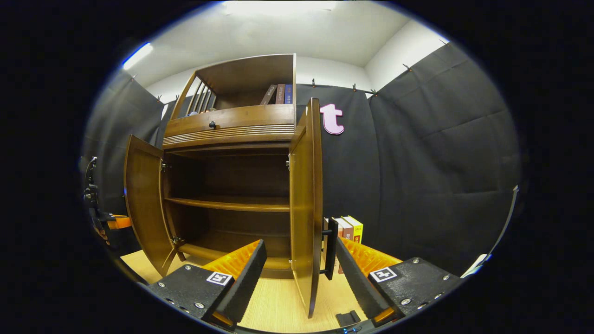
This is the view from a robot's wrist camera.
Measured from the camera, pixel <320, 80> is 66.7 in away.
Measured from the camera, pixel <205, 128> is 17.4 in away.
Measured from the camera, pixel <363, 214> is 38.2 in away.
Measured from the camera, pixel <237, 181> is 31.5 in away.
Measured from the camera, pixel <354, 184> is 39.2 in away.
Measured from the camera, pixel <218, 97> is 34.3 in away.
